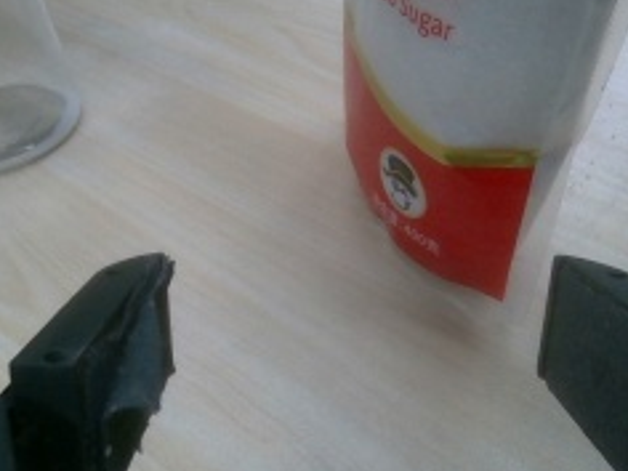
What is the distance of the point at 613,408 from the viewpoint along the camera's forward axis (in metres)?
0.083

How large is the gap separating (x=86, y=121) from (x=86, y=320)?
220 mm

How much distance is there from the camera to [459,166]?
14.8 cm

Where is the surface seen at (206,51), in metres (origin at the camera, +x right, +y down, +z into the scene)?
(-0.057, -0.097, 0.308)

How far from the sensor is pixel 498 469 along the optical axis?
0.498 ft

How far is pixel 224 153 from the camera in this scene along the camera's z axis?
9.79 inches

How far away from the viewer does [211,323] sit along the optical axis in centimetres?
18.8

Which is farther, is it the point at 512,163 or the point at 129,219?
the point at 129,219

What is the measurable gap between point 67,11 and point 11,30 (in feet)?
0.537

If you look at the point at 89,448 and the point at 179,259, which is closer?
the point at 89,448

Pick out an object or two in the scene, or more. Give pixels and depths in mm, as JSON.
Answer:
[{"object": "pouch", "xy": [477, 102], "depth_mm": 134}]

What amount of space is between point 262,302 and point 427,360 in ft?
0.187

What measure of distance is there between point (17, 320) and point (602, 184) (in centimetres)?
21.9

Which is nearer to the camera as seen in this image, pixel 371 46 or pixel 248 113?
pixel 371 46

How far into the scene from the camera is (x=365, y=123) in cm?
17.8

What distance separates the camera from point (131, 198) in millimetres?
232

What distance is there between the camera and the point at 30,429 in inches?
2.57

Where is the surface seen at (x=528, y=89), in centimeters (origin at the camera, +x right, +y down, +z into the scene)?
(4.6, -3.1, 12.5)
